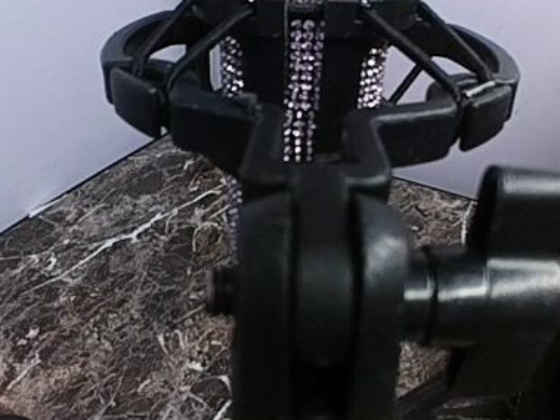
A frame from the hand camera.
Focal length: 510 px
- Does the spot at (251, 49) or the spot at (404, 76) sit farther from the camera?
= spot at (404, 76)
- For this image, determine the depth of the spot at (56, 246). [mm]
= 544
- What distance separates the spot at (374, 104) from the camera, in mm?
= 108
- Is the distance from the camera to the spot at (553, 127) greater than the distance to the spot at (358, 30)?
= yes
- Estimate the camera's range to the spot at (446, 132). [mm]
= 87
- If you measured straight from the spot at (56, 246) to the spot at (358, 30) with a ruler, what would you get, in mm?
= 533
